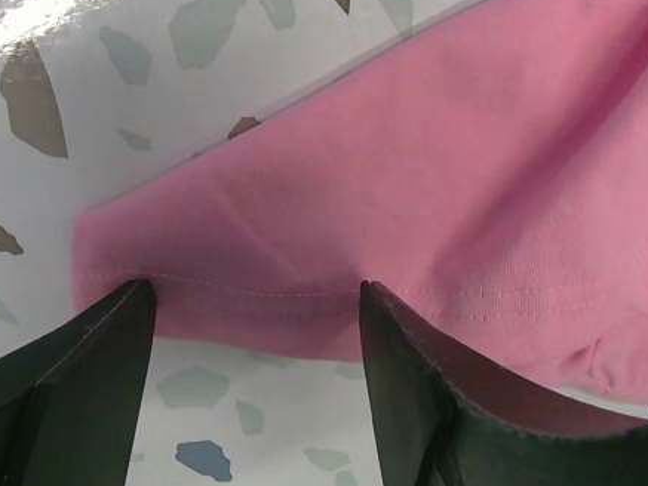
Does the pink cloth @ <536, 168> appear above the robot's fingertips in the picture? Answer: Yes
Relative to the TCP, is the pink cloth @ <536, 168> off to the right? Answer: Yes
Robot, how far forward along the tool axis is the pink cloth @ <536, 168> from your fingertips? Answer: ~24 mm
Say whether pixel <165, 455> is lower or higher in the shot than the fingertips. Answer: Lower
